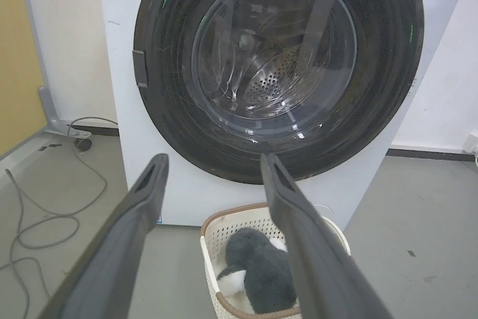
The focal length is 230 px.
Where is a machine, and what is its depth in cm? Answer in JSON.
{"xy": [264, 67], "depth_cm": 48.2}
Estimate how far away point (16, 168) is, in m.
0.87
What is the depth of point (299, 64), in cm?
47.0
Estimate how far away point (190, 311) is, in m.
0.50
